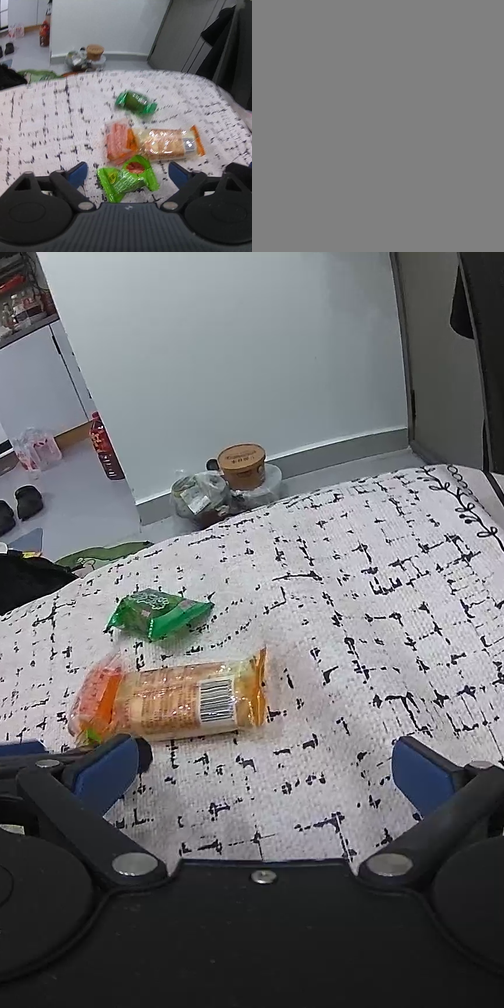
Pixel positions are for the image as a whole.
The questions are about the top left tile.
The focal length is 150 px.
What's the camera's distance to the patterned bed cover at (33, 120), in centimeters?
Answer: 18.3 centimeters
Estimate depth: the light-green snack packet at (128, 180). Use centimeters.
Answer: 13.6 centimeters
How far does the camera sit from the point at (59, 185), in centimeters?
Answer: 7.3 centimeters
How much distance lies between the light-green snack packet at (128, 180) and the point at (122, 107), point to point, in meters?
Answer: 0.116 meters
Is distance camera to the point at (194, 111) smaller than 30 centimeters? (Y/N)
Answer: Y
